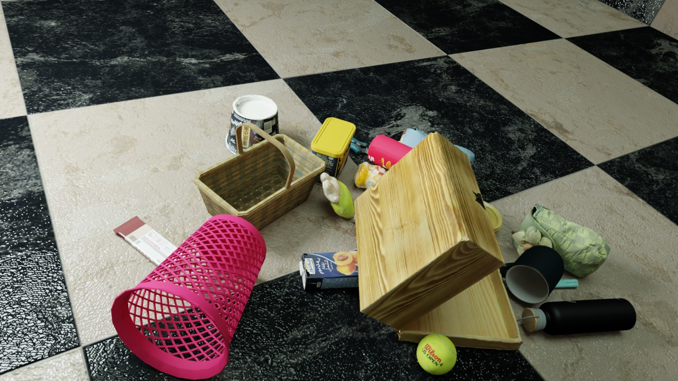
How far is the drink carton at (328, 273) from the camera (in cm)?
92.5
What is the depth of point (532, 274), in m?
0.93
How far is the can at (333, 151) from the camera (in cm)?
114.0
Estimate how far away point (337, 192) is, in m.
1.02
